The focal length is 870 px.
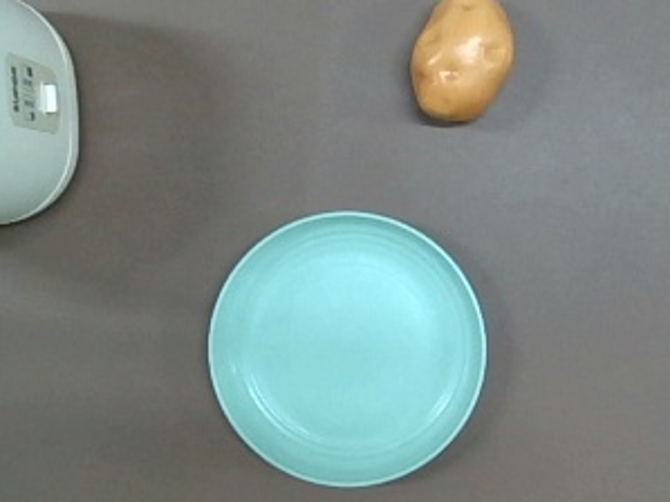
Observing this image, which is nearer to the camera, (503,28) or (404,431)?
(503,28)

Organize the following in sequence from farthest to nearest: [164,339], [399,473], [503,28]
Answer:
[164,339] > [399,473] > [503,28]

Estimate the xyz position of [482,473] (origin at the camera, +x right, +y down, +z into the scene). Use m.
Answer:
(0.111, 0.168, 0.637)

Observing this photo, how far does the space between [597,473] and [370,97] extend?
328 millimetres

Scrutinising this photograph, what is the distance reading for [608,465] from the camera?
623mm

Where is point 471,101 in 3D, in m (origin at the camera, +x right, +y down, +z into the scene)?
(0.094, -0.102, 0.585)

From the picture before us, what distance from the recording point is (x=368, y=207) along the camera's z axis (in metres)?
0.642

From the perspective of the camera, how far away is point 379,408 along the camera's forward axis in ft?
2.092

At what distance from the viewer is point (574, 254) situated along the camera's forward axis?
62.2 centimetres

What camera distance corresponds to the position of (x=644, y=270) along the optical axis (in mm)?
615

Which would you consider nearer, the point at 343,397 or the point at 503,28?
the point at 503,28

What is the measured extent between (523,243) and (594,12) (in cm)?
17.8

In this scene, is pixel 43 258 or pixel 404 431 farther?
pixel 43 258

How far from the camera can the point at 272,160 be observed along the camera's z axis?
0.651 m

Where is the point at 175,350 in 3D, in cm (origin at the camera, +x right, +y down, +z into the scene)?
(-11.5, 7.4, 66.6)

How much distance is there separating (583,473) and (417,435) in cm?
12.9

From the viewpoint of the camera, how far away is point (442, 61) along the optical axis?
0.576m

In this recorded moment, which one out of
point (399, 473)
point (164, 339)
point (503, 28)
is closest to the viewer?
point (503, 28)

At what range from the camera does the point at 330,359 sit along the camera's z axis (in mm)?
642

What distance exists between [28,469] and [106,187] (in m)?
0.219

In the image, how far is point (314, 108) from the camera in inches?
25.42

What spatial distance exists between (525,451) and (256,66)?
0.348 meters

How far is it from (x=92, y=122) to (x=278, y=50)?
0.146 meters
